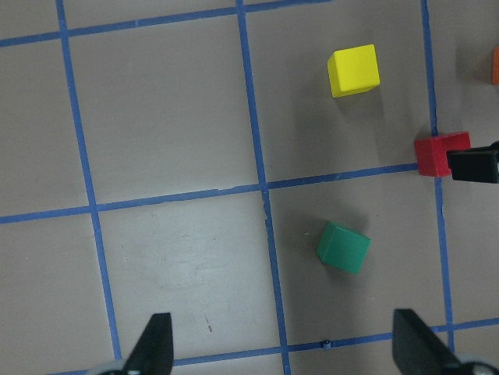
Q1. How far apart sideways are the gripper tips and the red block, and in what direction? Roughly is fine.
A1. Should be 21cm to the right.

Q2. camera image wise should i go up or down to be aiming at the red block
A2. Up, in its own frame.

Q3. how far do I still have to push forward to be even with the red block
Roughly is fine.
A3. Approximately 30cm.

